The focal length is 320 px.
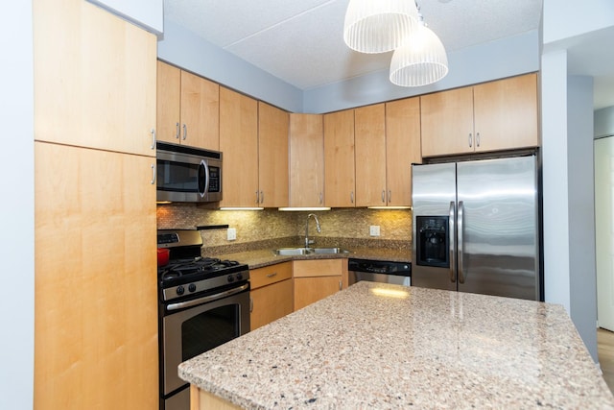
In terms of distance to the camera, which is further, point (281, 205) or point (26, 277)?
point (281, 205)

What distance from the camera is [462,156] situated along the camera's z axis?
9.20ft

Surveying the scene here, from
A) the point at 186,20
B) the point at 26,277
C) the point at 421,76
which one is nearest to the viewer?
the point at 26,277

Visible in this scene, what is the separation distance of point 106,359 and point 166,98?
64.0 inches

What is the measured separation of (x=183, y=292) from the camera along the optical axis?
1.94 meters

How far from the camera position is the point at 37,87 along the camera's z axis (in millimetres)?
1367

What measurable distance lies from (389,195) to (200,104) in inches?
72.0

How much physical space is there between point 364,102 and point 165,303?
251cm

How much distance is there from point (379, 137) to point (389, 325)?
2286 mm

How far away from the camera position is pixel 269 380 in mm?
765

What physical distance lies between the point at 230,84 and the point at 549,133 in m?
2.44

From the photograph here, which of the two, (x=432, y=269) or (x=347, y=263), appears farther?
(x=347, y=263)

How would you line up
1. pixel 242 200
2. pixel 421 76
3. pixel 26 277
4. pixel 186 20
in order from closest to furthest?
pixel 26 277, pixel 421 76, pixel 186 20, pixel 242 200

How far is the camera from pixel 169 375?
186 centimetres

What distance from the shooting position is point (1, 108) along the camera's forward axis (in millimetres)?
1216

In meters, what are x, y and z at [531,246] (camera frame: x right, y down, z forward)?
(1.49, 0.27, 2.12)

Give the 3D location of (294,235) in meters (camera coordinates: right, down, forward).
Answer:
(-0.16, 0.37, 3.87)

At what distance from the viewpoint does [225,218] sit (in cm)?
299

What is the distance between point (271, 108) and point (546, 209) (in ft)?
7.89

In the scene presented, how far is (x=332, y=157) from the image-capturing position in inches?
131

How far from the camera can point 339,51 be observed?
270 centimetres

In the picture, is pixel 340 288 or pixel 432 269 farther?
pixel 340 288

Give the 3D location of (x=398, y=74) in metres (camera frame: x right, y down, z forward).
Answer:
(0.48, -0.68, 1.66)
